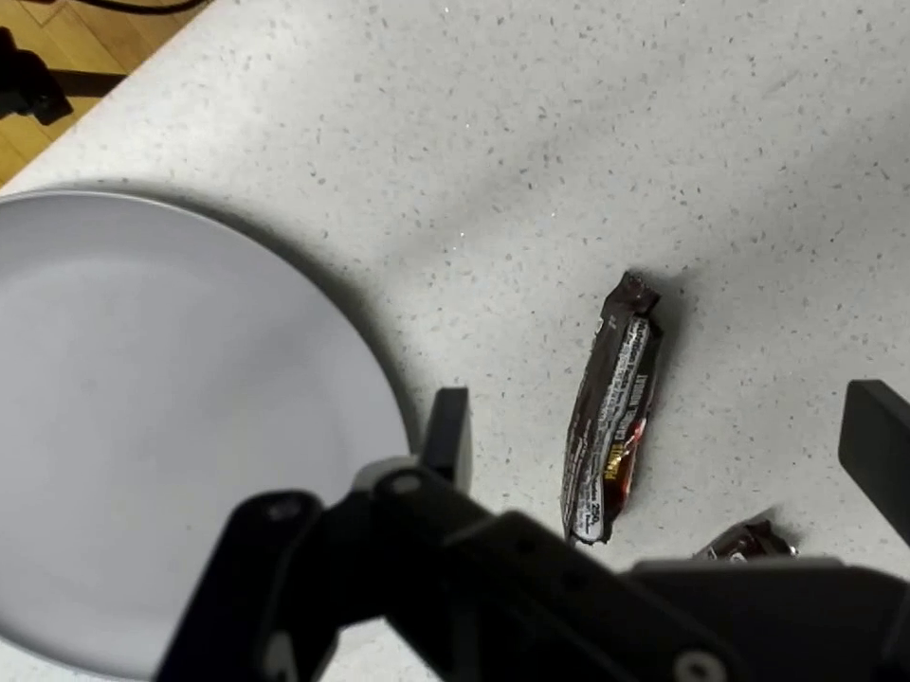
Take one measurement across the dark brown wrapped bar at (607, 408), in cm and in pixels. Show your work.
True size ≈ 3.4 cm
Edge pixels: (577, 400), (647, 419)
Size in pixels = √((647 - 577)² + (419 - 400)²) = 73 px
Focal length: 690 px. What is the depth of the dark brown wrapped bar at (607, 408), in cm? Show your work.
Distance = focal length · true size / size in pixels = 690 · 3.4 / 73 = 32.1 cm
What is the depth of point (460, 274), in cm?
31.6
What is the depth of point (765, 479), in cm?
35.4
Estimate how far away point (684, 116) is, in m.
0.29
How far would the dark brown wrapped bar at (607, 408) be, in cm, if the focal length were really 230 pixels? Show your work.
Distance = focal length · true size / size in pixels = 230 · 3.4 / 73 = 10.7 cm
